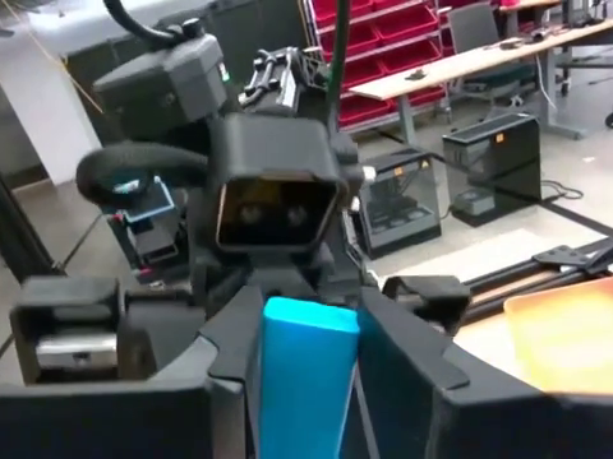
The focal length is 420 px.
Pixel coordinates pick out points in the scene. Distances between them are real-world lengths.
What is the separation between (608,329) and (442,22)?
4.084 m

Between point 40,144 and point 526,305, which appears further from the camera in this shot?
point 40,144

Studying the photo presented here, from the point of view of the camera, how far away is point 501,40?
368.1 centimetres

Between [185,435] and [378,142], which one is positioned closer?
[185,435]

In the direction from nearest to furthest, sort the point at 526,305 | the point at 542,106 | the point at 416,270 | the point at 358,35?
the point at 526,305 < the point at 416,270 < the point at 542,106 < the point at 358,35

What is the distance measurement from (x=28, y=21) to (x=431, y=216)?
472.8 cm

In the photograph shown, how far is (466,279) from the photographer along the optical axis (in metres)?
0.704

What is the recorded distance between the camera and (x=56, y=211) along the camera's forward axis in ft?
15.691

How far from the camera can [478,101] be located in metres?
4.249

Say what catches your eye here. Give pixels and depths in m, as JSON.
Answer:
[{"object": "blue block", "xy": [307, 364], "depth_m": 0.089}]

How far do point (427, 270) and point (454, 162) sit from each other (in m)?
1.860

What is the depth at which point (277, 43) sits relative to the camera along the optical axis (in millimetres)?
4158

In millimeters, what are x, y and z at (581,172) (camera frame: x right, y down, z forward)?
(1749, -362, 2748)

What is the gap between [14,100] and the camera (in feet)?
14.794

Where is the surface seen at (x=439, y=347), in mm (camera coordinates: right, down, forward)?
(23, 20, 72)

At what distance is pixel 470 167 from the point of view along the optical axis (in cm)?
236.3

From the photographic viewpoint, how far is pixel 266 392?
72 mm

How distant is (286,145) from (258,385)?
0.353 feet
